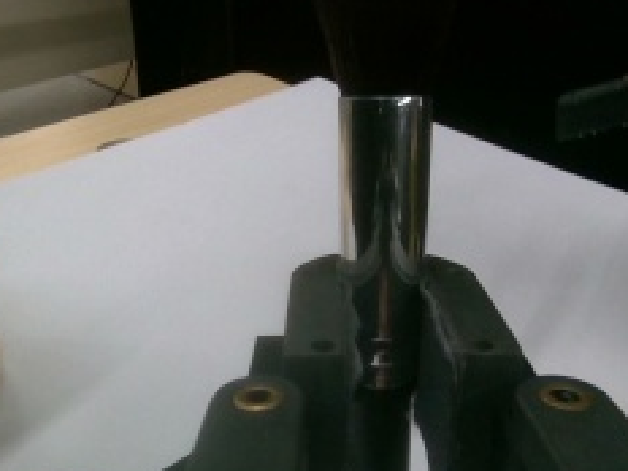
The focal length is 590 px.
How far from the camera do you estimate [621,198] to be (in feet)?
1.668

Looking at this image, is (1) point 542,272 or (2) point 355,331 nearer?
(2) point 355,331

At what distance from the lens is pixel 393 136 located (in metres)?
0.085

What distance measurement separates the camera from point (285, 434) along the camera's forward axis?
0.205ft

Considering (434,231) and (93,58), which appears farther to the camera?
(93,58)

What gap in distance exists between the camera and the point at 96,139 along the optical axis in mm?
524

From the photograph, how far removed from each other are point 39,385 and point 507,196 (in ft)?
1.238

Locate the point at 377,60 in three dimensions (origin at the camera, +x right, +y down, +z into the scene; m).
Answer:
(0.009, -0.024, 0.082)

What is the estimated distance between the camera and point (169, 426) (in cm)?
26.1

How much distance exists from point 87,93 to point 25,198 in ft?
5.786

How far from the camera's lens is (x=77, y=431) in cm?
25.2

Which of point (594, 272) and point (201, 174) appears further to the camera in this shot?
point (201, 174)

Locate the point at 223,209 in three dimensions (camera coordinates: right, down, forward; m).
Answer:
(-0.064, -0.018, 0.418)

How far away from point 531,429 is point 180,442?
8.63 inches

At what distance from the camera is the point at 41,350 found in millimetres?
288

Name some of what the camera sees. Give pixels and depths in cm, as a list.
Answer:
- makeup brush [383,201]: 8.7 cm

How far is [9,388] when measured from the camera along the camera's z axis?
0.267 metres

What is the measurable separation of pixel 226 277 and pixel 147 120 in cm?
27.8
